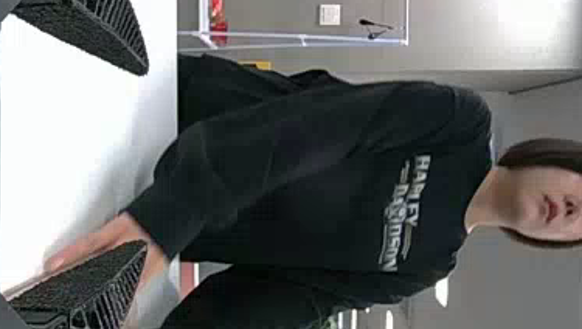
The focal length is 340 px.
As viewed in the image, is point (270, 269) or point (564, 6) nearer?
point (270, 269)

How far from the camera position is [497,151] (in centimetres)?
299.6

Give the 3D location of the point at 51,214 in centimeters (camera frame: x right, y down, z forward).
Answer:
(-22.2, 4.7, 30.4)

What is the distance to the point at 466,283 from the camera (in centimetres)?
358.7

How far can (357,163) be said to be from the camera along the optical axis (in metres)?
0.608

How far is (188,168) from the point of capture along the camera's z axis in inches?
15.93

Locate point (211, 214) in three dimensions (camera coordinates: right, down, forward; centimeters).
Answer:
(-9.8, 6.2, 41.6)

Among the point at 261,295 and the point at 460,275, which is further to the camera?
the point at 460,275

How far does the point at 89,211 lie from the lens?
357 millimetres

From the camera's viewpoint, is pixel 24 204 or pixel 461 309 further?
pixel 461 309

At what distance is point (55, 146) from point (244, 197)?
0.703 ft

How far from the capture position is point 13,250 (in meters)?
0.264

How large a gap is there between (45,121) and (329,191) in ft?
1.430

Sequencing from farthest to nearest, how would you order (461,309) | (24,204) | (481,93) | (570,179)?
(461,309), (481,93), (570,179), (24,204)

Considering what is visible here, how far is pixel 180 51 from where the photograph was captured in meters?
2.053

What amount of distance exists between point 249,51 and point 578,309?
2600 millimetres

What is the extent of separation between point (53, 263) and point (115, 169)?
13.3cm

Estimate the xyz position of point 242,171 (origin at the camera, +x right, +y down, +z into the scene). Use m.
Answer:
(-0.062, 0.009, 0.428)

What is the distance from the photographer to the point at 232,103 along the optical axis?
2.012 ft

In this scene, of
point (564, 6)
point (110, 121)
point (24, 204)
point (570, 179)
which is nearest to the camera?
point (24, 204)

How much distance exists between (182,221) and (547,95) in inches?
111.02

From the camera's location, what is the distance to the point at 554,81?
2.244m

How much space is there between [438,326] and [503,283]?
173.8cm
